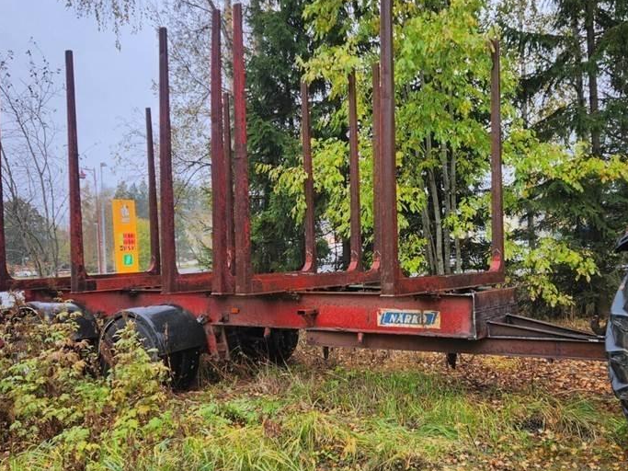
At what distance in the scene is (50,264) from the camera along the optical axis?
9.47 m

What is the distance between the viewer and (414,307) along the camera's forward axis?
3542 millimetres

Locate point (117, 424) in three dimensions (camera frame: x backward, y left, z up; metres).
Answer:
(-3.30, 1.15, -1.12)

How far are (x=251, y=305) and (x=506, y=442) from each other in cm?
214

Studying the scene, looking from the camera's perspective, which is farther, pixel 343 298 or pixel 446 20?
pixel 446 20

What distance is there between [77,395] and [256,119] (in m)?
6.86

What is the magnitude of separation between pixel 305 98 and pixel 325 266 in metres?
4.94

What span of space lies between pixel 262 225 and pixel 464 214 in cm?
429

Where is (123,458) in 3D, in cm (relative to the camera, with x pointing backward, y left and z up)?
(-297, 101, -119)

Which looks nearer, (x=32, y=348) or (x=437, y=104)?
(x=32, y=348)

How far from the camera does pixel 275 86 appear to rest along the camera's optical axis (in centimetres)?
1035

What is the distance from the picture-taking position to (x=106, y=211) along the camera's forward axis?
1340 inches

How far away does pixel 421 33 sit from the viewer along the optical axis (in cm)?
547

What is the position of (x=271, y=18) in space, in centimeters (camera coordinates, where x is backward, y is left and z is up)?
(-996, 74, 390)

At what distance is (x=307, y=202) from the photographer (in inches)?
217

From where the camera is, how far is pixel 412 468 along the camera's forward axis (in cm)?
276

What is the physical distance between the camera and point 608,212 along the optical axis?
732 cm

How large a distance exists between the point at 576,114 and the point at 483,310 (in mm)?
5095

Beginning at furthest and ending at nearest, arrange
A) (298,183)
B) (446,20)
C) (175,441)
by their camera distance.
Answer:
(298,183), (446,20), (175,441)

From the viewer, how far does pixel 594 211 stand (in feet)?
23.0

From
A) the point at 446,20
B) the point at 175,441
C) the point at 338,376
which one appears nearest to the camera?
the point at 175,441

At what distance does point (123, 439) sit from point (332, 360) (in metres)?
2.53

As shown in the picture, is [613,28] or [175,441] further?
[613,28]
